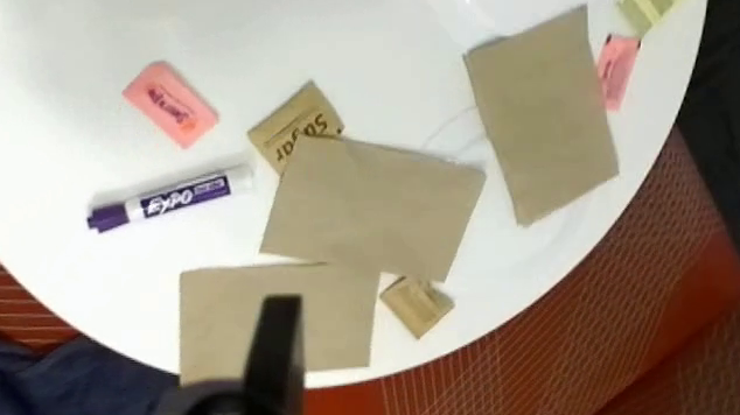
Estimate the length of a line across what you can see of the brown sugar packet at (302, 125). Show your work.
Actual size ≈ 6.3 cm
Opposite edges: (265, 157), (330, 103)
Size in the image = √((330 - 265)² + (157 - 103)²) = 85 px
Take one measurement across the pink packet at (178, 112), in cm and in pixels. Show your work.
Actual size ≈ 6.0 cm
Opposite edges: (140, 74), (201, 135)
Size in the image = √((201 - 140)² + (135 - 74)²) = 86 px
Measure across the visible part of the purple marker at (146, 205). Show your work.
Actual size ≈ 12.4 cm
Opposite edges: (87, 223), (252, 175)
Size in the image = √((252 - 87)² + (223 - 175)²) = 172 px
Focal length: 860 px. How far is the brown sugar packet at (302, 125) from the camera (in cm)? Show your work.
Distance = focal length × actual size / size in the image = 860 × 6.3 / 85 = 63.7 cm
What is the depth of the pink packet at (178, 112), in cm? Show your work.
Distance = focal length × actual size / size in the image = 860 × 6.0 / 86 = 60.0 cm
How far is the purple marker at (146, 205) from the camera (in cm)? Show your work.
Distance = focal length × actual size / size in the image = 860 × 12.4 / 172 = 62.0 cm
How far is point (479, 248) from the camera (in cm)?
75.3
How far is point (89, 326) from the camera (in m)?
0.666
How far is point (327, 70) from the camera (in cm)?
63.1
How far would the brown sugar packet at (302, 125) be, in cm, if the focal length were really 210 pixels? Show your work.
Distance = focal length × actual size / size in the image = 210 × 6.3 / 85 = 15.6 cm
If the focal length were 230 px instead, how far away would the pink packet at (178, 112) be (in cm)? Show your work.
Distance = focal length × actual size / size in the image = 230 × 6.0 / 86 = 16.0 cm
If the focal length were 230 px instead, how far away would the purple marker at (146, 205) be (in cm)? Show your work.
Distance = focal length × actual size / size in the image = 230 × 12.4 / 172 = 16.6 cm
